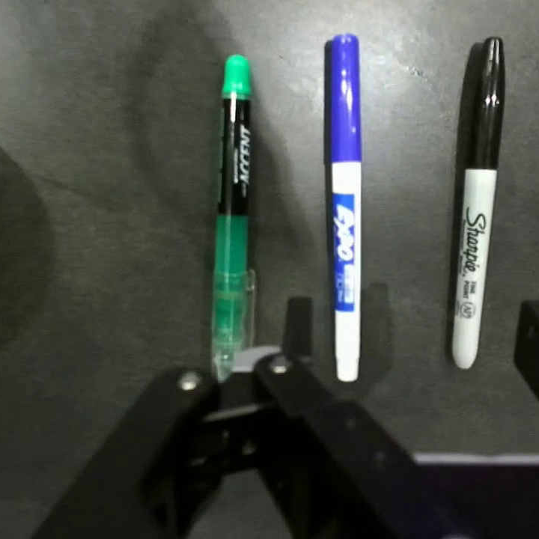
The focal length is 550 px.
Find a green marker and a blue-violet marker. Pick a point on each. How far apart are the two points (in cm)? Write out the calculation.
Green marker: at (231, 224), depth ≈ 20.3 cm
Blue-violet marker: at (347, 209), depth ≈ 20.6 cm
Offset in the image plane ≈ 4.3 cm
Depth offset = 20.6 - 20.3 = 0.3 cm
Straight-line distance = sqrt(offset in the image plane^2 + depth offset^2) = sqrt(4.3^2 + 0.3^2) = 4.3 cm
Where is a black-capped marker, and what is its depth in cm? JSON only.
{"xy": [478, 203], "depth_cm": 22.0}
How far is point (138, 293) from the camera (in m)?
0.211
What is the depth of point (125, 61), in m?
0.194
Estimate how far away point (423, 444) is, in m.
0.250
